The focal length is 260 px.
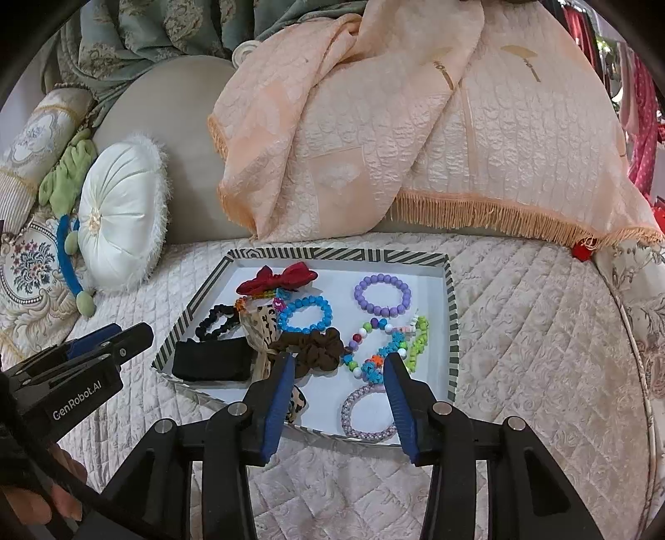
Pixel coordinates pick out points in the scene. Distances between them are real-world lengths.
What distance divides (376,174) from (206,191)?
14.66 inches

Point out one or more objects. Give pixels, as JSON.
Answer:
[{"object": "sparkly ring", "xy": [368, 415]}]

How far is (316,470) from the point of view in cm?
18.5

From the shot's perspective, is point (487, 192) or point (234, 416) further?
point (487, 192)

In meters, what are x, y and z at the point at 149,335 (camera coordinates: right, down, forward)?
(-0.135, 0.030, 0.150)

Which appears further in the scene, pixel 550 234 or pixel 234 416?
pixel 550 234

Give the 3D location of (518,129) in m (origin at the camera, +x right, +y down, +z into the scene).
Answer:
(0.265, -0.239, 0.239)

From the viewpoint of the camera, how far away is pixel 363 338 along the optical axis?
0.274 metres

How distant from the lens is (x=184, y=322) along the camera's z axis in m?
0.304

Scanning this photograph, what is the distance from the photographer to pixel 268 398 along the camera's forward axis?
84mm

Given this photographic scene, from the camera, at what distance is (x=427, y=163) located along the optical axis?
0.305 meters

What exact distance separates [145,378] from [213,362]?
149mm

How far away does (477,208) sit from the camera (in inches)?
12.99

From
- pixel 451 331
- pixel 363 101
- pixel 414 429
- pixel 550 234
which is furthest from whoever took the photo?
pixel 550 234

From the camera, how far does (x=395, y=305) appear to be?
0.979 ft

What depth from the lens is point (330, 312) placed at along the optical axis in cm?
30.0

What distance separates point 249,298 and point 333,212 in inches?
7.31

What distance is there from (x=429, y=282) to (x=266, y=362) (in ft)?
0.715
